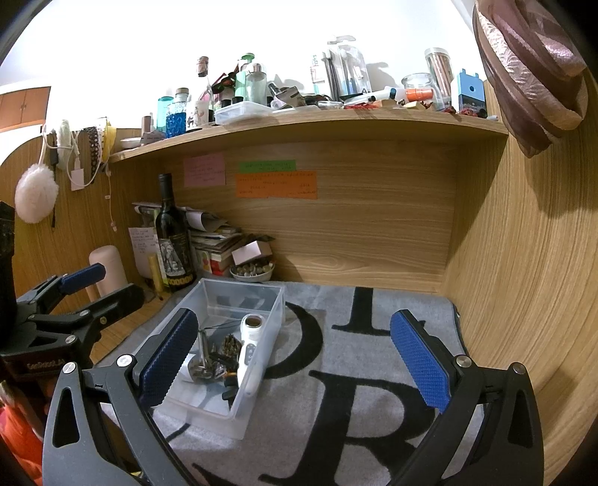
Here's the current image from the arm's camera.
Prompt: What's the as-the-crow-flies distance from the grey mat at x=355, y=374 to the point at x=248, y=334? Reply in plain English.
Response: Measured point to point, the grey mat at x=355, y=374 and the point at x=248, y=334 are 16.5 cm apart.

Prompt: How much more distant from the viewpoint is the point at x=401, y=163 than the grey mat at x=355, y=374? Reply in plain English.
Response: Taking the grey mat at x=355, y=374 as the reference, the point at x=401, y=163 is farther away by 12.3 cm.

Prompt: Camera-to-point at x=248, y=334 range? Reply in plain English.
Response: The photo places the point at x=248, y=334 at a depth of 32.2 cm.

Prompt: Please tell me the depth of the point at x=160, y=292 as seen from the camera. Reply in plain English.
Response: The estimated depth of the point at x=160, y=292 from the camera is 47.1 cm.

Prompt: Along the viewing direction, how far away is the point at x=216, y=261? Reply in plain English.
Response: The point at x=216, y=261 is at a depth of 49.4 cm.

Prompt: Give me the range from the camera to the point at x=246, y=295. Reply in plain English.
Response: The estimated depth of the point at x=246, y=295 from the camera is 39.0 cm.

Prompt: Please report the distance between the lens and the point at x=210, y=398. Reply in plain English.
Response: In this image, the depth of the point at x=210, y=398 is roughly 23.8 cm.

